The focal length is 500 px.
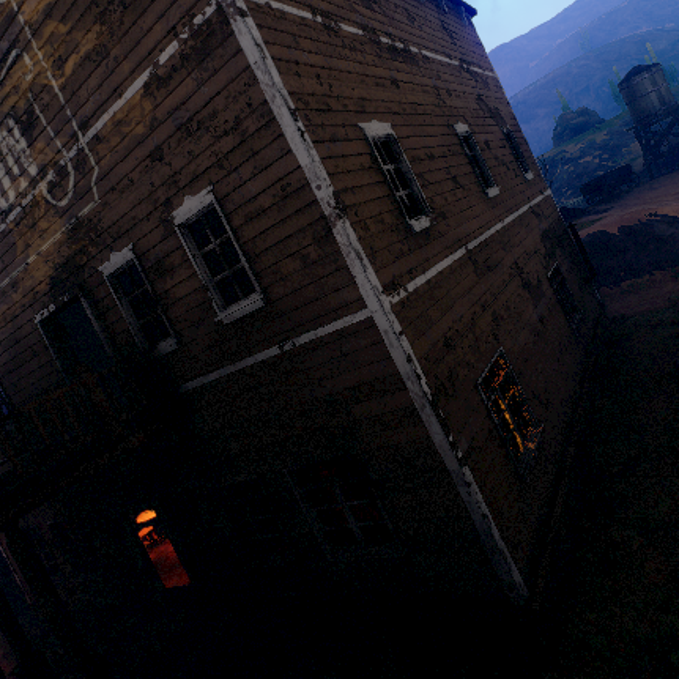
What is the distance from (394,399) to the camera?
20.5ft

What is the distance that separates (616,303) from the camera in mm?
18330

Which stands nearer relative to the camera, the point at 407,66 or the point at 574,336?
the point at 407,66

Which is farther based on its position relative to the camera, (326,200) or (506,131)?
(506,131)

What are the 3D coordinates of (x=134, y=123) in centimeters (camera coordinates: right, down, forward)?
(-281, -299, 687)

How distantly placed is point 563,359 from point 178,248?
808 cm

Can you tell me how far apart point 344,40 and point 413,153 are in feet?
6.66

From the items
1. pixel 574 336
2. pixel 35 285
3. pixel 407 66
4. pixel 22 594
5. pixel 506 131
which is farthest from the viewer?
pixel 22 594

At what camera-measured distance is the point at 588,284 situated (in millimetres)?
15127

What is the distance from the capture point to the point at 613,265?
2000cm

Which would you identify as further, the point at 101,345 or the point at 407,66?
the point at 101,345

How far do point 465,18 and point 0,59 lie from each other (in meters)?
11.8

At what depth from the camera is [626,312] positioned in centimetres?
1693

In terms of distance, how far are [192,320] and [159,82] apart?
3299 mm

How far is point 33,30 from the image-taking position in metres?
7.27

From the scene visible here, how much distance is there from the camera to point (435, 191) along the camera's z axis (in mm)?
8160

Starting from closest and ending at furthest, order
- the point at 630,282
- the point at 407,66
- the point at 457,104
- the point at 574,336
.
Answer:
the point at 407,66 → the point at 457,104 → the point at 574,336 → the point at 630,282

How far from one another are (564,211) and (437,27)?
21.0 meters

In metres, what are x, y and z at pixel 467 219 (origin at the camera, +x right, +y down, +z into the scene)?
(2.34, -2.19, 8.86)

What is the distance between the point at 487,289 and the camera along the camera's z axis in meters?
8.57

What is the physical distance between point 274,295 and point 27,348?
21.6 ft

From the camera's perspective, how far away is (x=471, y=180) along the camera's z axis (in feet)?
32.0

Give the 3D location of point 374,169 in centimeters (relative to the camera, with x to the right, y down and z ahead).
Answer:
(49, -238, 678)
